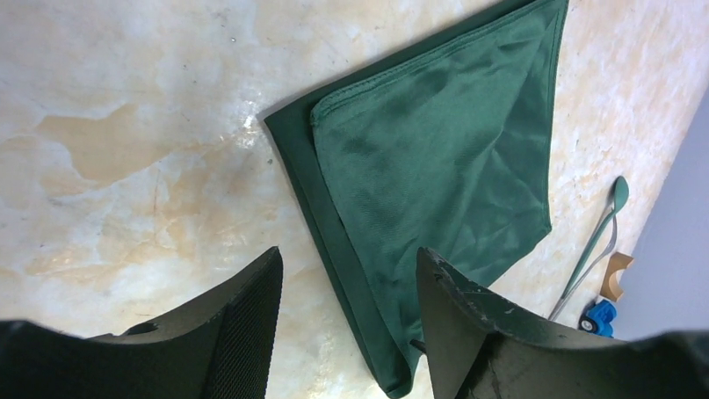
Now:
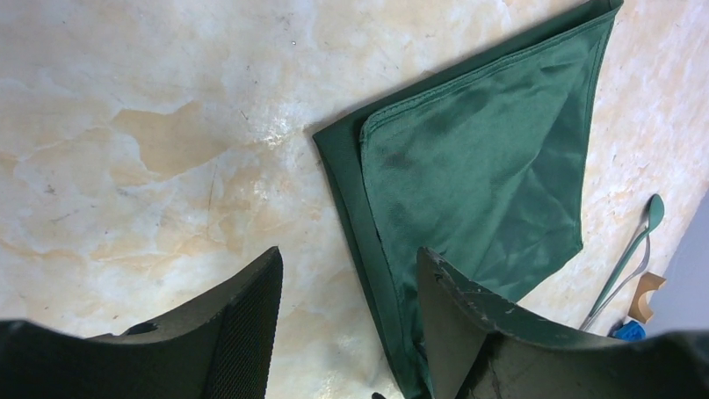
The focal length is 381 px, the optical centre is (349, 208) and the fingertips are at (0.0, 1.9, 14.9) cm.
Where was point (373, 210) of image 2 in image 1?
[333, 196]
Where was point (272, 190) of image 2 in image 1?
[222, 192]
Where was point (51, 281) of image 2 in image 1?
out of view
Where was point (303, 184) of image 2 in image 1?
[255, 185]
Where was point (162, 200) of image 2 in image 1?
[102, 209]
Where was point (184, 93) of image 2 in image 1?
[117, 96]
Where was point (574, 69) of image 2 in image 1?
[532, 47]
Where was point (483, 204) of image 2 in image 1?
[450, 186]
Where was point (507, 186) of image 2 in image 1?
[472, 167]
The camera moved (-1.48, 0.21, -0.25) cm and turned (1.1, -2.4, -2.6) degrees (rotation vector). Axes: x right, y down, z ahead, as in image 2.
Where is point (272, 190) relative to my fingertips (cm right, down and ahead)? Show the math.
In image 1: (222, 192)
Lens distortion: small
Corrected for the turn = (222, 192) rotated by (-1.1, 2.4, 2.6) degrees = (240, 194)
Shift in x = 240 - 272 = -32 px
Pixels from centre = 240 - 349 = -109 px
Depth = (focal length * move right - pixels from centre * move ahead) / shift = (381 * (-1.48) - (-109) * (-0.25)) / (-32) = (-563.88 - 27.25) / (-32) = -591.13 / (-32) = 18.5 cm
Right of the camera = (x - centre x) * depth / focal length = (272 - 349) * 18.5 / 381 = -3.7 cm
Down from the camera = (y - centre y) * depth / focal length = (190 - 208) * 18.5 / 381 = -0.9 cm
Offset = (right, down, depth) - fingertips = (-3.7, -0.9, 18.5) - (0.0, 1.9, 14.9) = (-3.7, -2.8, 3.6) cm
If I closed now, would that point be between the fingertips? no
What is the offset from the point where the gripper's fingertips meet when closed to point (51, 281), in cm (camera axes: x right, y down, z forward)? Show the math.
In image 1: out of view, so can't triangulate
Depth by eye ~ 14.6 cm
Right of the camera ~ -11.6 cm
Down from the camera ~ 2.9 cm
Offset = (right, down, depth) - fingertips = (-11.6, 2.9, 14.6) - (0.0, 1.9, 14.9) = (-11.6, 1.0, -0.3) cm
If I closed now, would that point be between the fingertips? no
